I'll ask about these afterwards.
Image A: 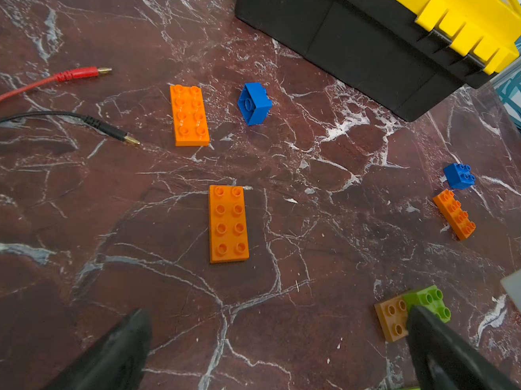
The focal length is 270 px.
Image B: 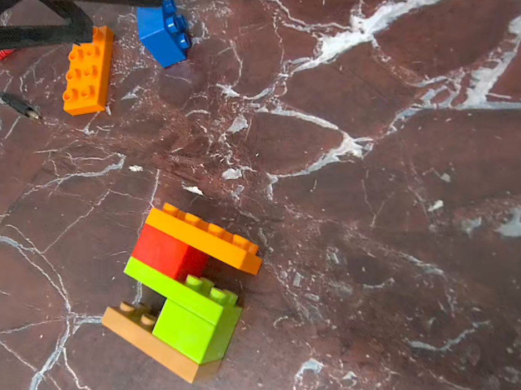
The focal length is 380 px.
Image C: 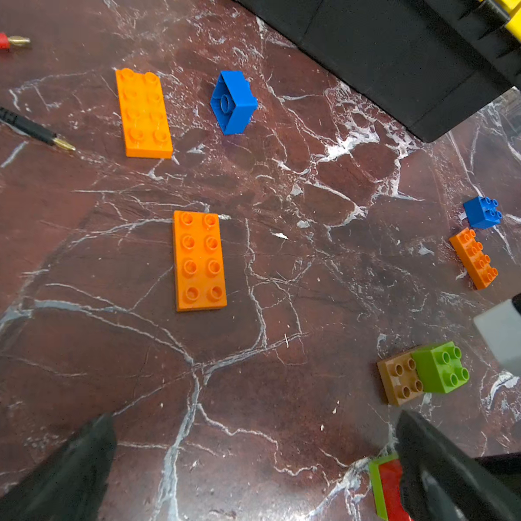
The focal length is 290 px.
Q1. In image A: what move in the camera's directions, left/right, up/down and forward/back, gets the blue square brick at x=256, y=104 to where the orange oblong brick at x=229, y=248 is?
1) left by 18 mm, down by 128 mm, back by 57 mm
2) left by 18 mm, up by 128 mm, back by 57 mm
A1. 1

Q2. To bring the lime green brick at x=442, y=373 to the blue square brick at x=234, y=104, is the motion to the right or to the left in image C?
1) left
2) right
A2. 1

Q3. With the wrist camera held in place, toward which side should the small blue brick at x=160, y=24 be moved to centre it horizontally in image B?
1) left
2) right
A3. 2

